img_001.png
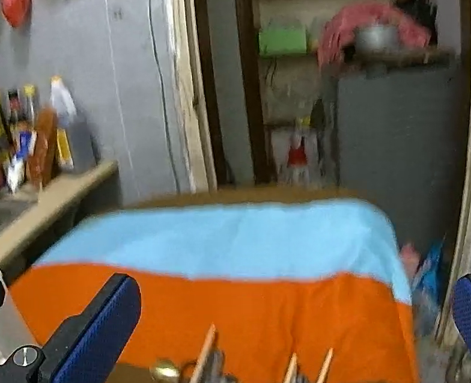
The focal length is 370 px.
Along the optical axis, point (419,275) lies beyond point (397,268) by 27.8 inches.
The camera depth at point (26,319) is 16.5 inches.
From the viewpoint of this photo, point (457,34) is 46.2 inches away.
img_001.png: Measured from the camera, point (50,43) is 33.8 inches away.
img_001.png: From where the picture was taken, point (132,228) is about 23.0 inches away.
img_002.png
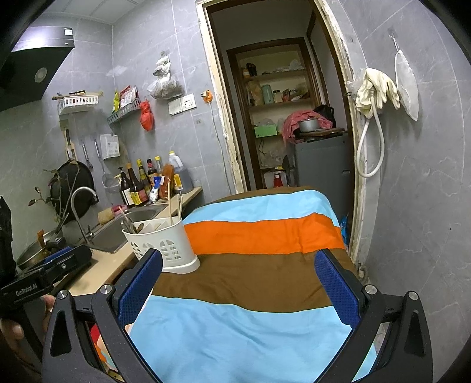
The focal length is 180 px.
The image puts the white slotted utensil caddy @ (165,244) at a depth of 14.7 inches.
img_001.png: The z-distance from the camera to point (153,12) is 30.7 inches.
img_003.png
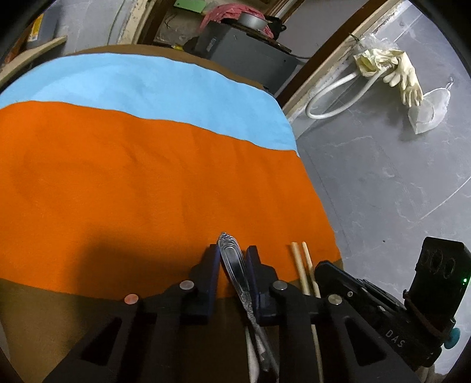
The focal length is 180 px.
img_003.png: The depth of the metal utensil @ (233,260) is 4.6 inches.
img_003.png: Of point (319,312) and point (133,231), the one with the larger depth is point (133,231).
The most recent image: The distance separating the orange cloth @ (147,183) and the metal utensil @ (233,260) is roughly 3.1 inches.
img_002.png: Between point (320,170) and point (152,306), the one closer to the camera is point (152,306).
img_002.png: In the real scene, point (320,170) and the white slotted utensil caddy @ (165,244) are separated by 47.4 inches, point to point.
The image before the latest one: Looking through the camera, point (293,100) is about 72.4 inches away.
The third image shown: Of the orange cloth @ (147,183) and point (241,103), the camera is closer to the orange cloth @ (147,183).
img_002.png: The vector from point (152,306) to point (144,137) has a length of 41.3 inches.
